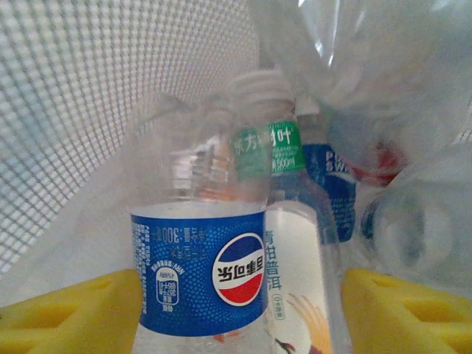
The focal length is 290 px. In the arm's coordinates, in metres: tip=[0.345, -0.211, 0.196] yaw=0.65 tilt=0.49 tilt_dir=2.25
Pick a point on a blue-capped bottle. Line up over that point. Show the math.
Blue-capped bottle: pixel (192, 262)
Spot straight below the gripper: (241, 270)
Error right in the image ≈ -0.018 m
Error up in the image ≈ 0.005 m
Image right, in the arm's axes = (cos(yaw), sin(yaw)) = (cos(0.65), sin(0.65)) = (0.796, 0.605)
Image up, in the arm's axes = (-sin(yaw), cos(yaw)) = (-0.605, 0.796)
Move = error right × image right + error up × image up = -0.018 × (0.796, 0.605) + 0.005 × (-0.605, 0.796) = (-0.017, -0.007) m
Goal = tip + move = (0.345, -0.211) + (-0.017, -0.007) = (0.328, -0.218) m
Length of the move = √((-0.017)² + (-0.007)²) = 0.018 m
Lined up before the move (within 0.02 m)? 0.018 < 0.02, so yes
